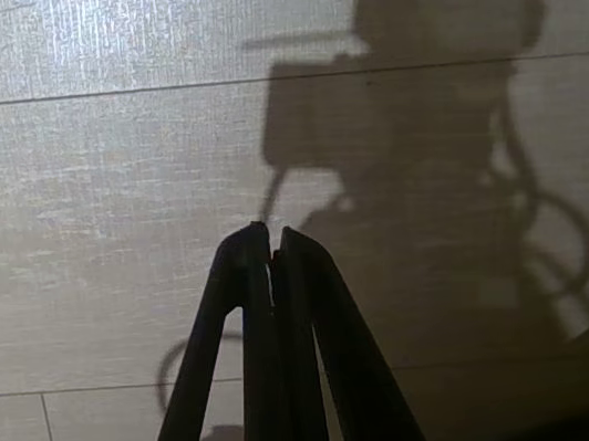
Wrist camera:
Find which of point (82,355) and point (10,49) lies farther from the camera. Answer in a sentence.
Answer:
Point (82,355) lies farther out.
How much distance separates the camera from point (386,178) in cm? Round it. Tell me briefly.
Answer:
Roughly 45 cm from the viewpoint.
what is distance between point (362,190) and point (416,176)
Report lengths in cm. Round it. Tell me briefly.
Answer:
3 cm or so.
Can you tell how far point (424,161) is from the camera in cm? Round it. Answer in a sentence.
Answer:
It's roughly 44 cm from the lens.
